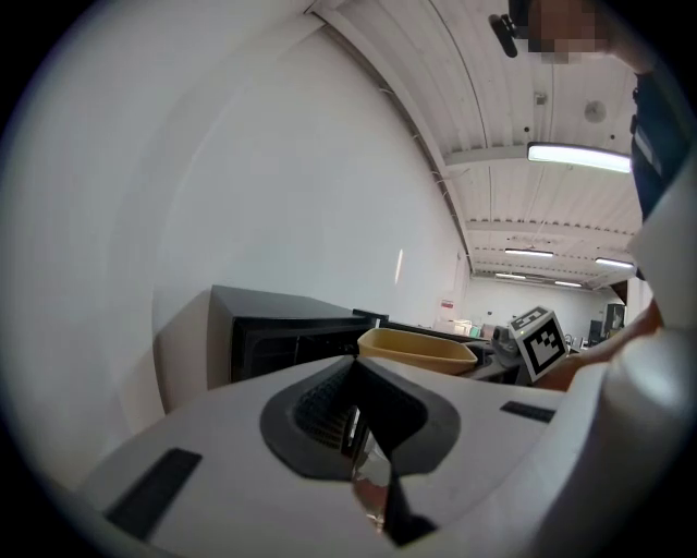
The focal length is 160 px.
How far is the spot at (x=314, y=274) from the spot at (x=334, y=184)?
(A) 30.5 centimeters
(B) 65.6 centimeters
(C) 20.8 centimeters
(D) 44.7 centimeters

D

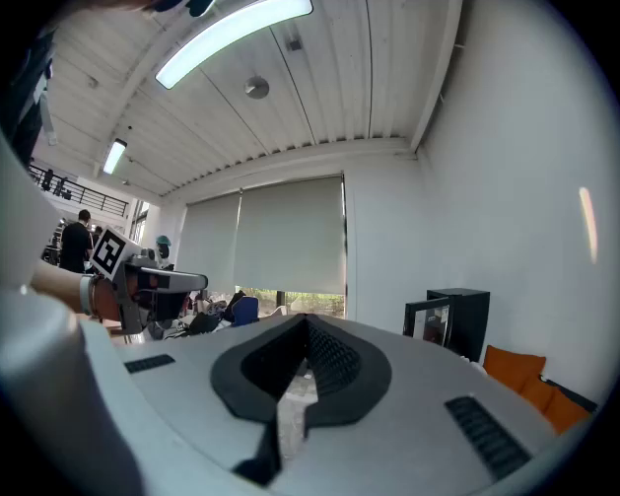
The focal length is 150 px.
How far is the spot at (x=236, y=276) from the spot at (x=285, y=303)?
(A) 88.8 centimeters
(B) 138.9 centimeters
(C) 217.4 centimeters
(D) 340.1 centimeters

A

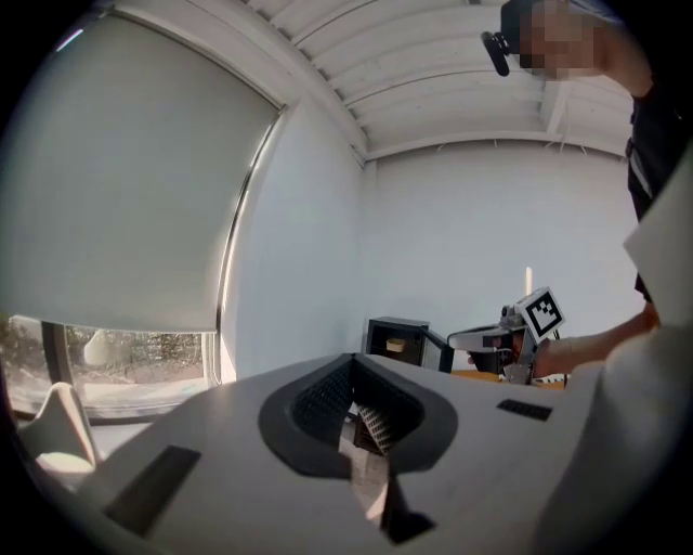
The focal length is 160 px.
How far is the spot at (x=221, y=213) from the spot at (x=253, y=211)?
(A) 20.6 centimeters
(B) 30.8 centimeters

A

